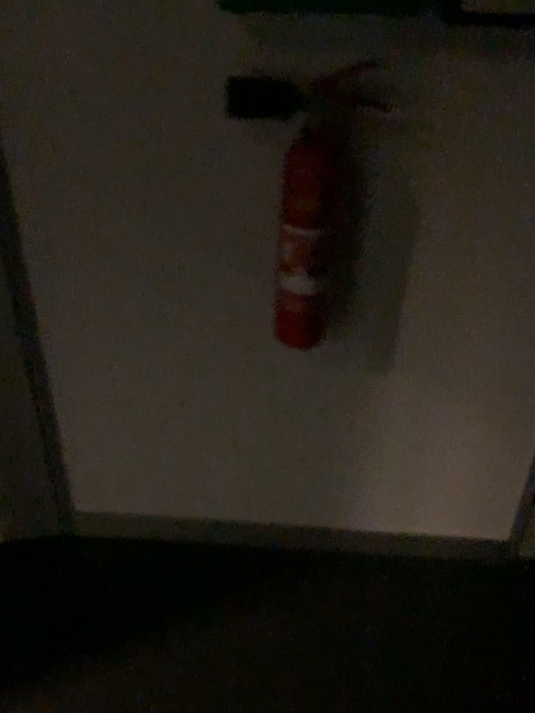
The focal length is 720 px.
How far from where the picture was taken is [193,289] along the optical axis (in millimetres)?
1478

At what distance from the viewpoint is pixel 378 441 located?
1699mm

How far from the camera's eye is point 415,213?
1362 mm

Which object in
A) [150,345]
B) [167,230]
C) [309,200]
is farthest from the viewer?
[150,345]

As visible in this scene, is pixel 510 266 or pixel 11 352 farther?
pixel 11 352

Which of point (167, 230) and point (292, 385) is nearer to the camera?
point (167, 230)

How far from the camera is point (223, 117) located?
4.17ft

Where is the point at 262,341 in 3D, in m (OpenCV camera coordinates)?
(-0.01, -0.03, 1.55)

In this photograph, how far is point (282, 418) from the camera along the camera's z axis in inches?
65.7

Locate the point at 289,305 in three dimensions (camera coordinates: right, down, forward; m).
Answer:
(0.04, -0.10, 1.39)

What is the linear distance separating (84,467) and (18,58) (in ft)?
3.18

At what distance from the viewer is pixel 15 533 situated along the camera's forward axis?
73.5 inches

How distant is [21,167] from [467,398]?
105 centimetres

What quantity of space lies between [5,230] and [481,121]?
3.01 ft

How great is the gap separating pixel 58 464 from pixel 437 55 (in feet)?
4.13

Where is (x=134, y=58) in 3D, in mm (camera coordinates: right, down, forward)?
(-227, -508, 1215)

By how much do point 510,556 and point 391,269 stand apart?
35.5 inches

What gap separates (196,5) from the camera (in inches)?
46.0

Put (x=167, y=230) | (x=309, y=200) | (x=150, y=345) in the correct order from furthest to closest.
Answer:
(x=150, y=345)
(x=167, y=230)
(x=309, y=200)

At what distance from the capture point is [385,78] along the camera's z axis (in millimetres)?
1225

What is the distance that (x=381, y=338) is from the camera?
1.53 m

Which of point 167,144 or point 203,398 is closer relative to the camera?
point 167,144

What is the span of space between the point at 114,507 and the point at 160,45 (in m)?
1.15
